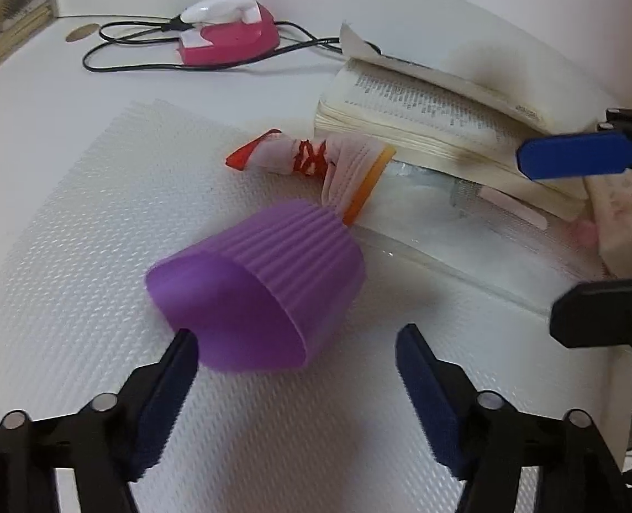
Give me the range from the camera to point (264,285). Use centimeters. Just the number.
10.6
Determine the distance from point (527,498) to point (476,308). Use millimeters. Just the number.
127
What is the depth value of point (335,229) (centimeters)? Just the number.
13.3
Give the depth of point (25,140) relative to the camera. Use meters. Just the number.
0.196
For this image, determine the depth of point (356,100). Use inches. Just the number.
8.3
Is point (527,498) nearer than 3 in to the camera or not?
no
